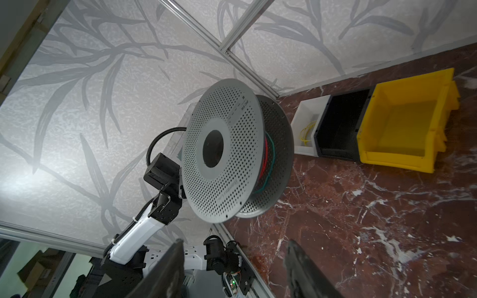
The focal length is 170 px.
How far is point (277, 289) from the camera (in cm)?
47.8
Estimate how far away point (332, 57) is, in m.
0.610
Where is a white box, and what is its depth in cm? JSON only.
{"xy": [304, 152], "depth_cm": 57.0}
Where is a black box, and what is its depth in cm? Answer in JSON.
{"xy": [340, 134], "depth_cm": 52.4}
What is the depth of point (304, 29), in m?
0.571
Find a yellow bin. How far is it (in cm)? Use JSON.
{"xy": [402, 121], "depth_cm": 40.3}
